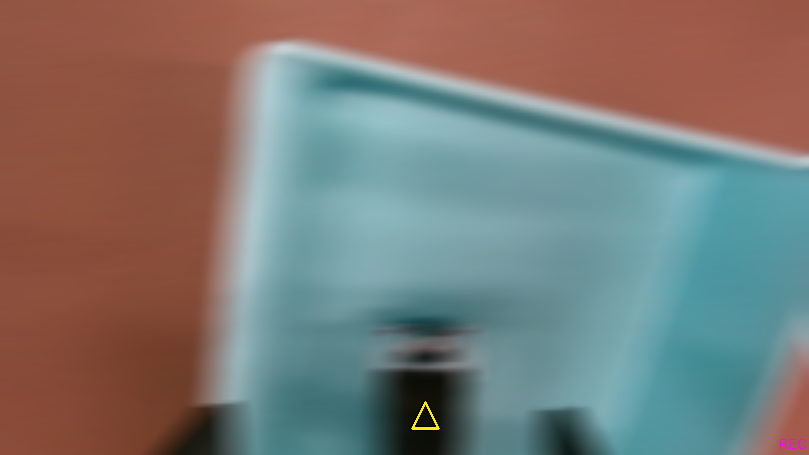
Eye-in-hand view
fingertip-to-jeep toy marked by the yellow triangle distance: 12 cm.
